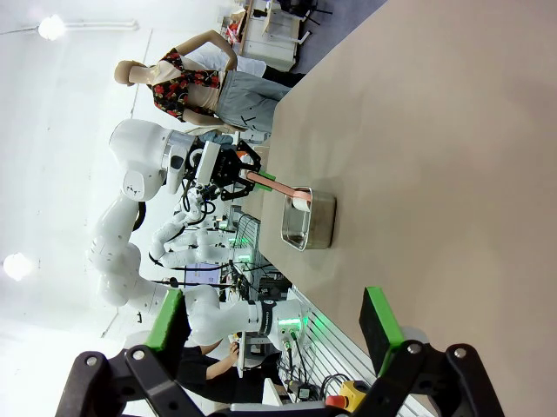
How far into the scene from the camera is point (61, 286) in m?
4.411

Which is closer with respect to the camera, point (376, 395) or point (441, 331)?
point (376, 395)

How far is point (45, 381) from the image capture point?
257.7 centimetres

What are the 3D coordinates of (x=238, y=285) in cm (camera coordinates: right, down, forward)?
(-31.2, 55.3, 238.7)

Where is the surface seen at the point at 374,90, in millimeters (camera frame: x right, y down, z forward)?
(164, -211, 498)

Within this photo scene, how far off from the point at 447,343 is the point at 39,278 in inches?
232.87

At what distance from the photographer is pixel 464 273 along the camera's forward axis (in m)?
0.289

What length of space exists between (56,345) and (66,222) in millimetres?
2019

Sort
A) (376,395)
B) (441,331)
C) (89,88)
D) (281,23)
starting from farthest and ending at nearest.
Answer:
1. (89,88)
2. (281,23)
3. (441,331)
4. (376,395)

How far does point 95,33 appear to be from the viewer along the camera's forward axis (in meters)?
4.132

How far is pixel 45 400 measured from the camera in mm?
2305

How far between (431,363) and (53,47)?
626.0 centimetres

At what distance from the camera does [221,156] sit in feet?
1.987

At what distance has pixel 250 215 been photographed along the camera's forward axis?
8.292ft

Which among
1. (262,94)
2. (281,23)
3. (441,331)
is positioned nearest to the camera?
(441,331)

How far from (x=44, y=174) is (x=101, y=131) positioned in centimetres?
123.1

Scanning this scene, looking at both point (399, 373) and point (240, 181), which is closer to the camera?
point (399, 373)

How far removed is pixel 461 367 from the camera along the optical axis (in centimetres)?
7.9

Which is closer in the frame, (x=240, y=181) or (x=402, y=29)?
(x=402, y=29)

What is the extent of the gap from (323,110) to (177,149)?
35.3 centimetres

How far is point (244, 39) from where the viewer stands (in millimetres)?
3711

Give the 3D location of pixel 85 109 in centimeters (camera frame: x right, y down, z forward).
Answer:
(-316.1, -171.6, 428.9)

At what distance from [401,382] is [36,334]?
16.707ft
